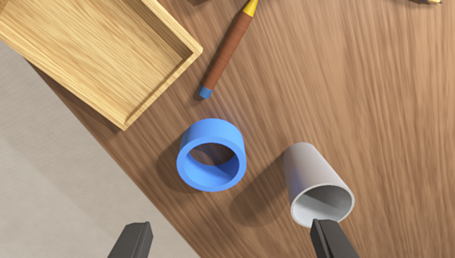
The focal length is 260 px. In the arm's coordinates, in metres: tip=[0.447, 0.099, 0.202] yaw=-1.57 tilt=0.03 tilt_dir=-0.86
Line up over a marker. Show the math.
Marker: pixel (228, 49)
Spot straight below the gripper: (223, 60)
Offset right in the picture ~ 0.006 m
Offset up in the picture ~ 0.013 m
Picture right, in the arm's axes = (cos(yaw), sin(yaw)) = (cos(-1.57), sin(-1.57)) = (0.001, -1.000)
Picture up, in the arm's axes = (-sin(yaw), cos(yaw)) = (1.000, 0.001)
Move = offset right * picture right + offset up * picture up = 0.006 * (0.001, -1.000) + 0.013 * (1.000, 0.001) = (0.013, -0.006) m
New position = tip + move = (0.447, 0.099) + (0.013, -0.006) = (0.460, 0.093) m
Distance to move = sqrt(0.013**2 + (-0.006)**2) = 0.014 m
Lined up already (within 0.02 m)? 0.014 < 0.02, so yes
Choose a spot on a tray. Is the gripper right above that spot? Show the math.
Tray: pixel (102, 49)
Spot straight below the gripper: (223, 60)
Offset right in the picture ~ -0.147 m
Offset up in the picture ~ 0.014 m
Picture right, in the arm's axes = (cos(yaw), sin(yaw)) = (cos(-1.57), sin(-1.57)) = (0.001, -1.000)
Picture up, in the arm's axes = (-sin(yaw), cos(yaw)) = (1.000, 0.001)
Move = offset right * picture right + offset up * picture up = -0.147 * (0.001, -1.000) + 0.014 * (1.000, 0.001) = (0.014, 0.147) m
New position = tip + move = (0.447, 0.099) + (0.014, 0.147) = (0.461, 0.246) m
Distance to move = sqrt(0.014**2 + 0.147**2) = 0.148 m
Lined up (within 0.02 m)? 0.148 >= 0.02, so no
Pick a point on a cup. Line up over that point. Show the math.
Cup: pixel (309, 176)
Spot straight below the gripper: (223, 60)
Offset right in the picture ~ 0.101 m
Offset up in the picture ~ -0.126 m
Picture right, in the arm's axes = (cos(yaw), sin(yaw)) = (cos(-1.57), sin(-1.57)) = (0.001, -1.000)
Picture up, in the arm's axes = (-sin(yaw), cos(yaw)) = (1.000, 0.001)
Move = offset right * picture right + offset up * picture up = 0.101 * (0.001, -1.000) + (-0.126) * (1.000, 0.001) = (-0.126, -0.101) m
New position = tip + move = (0.447, 0.099) + (-0.126, -0.101) = (0.321, -0.002) m
Distance to move = sqrt((-0.126)**2 + (-0.101)**2) = 0.161 m
Lined up already (within 0.02 m)? 0.161 >= 0.02, so no
